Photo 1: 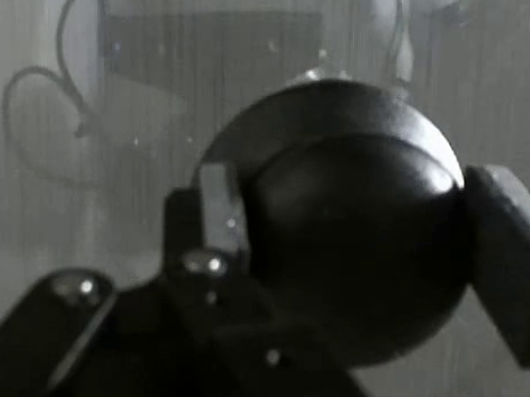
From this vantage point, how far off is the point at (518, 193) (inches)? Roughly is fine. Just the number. 6
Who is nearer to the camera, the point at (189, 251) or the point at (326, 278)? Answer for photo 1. point at (189, 251)
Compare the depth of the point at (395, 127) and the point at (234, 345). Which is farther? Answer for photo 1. point at (395, 127)
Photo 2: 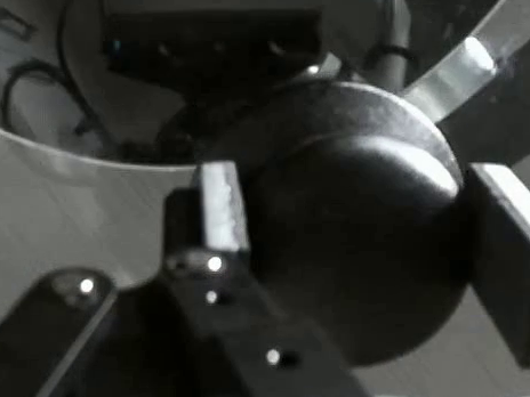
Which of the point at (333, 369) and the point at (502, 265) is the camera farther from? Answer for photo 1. point at (502, 265)
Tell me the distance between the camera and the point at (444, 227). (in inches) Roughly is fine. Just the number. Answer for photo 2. 6
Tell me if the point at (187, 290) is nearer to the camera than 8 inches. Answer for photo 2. Yes
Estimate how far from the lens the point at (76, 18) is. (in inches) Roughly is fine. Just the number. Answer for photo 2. 8
